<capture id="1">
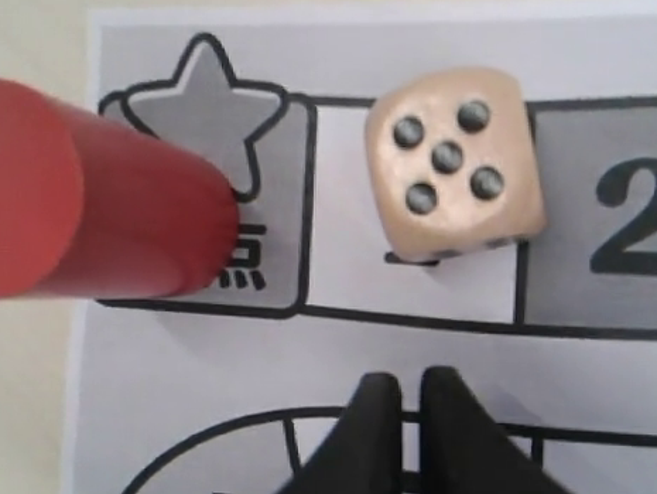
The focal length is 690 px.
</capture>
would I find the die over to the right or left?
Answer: Right.
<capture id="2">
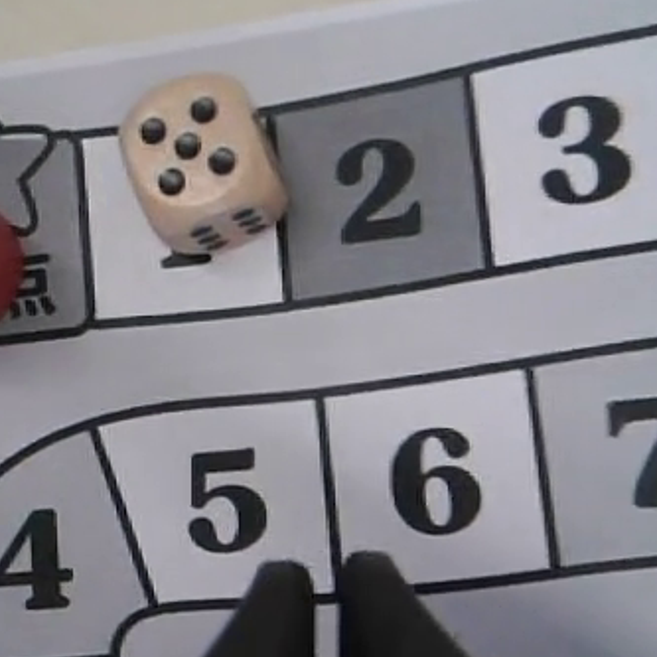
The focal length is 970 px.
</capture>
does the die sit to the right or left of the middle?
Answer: Left.
